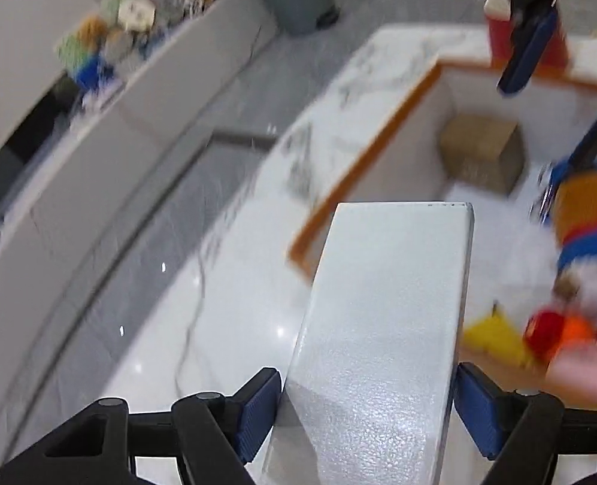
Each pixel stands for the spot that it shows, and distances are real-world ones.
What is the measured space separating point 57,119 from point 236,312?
63.20 inches

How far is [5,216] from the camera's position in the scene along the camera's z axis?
151.2cm

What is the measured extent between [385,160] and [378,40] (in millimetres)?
382

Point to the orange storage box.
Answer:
[363,161]

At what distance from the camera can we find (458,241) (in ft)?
0.456

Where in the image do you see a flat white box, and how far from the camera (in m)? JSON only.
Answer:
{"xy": [386, 321], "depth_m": 0.134}

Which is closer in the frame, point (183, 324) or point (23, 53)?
point (183, 324)

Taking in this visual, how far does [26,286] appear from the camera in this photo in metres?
1.420

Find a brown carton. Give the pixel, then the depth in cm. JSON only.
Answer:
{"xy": [482, 154], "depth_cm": 34.2}

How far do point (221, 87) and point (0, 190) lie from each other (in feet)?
3.414

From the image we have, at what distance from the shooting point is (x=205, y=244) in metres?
0.539

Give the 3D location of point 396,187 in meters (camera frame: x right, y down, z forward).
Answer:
(0.080, -0.047, 0.361)

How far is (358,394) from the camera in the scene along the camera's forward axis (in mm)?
126

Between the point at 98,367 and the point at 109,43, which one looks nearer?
the point at 98,367

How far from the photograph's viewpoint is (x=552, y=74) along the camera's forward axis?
28.6 cm

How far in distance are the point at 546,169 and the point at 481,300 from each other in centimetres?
14.6

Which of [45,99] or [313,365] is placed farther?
[45,99]

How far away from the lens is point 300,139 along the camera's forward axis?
22.22 inches

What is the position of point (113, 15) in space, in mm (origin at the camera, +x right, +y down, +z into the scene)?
(-816, -952, 1586)

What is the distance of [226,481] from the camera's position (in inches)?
2.57
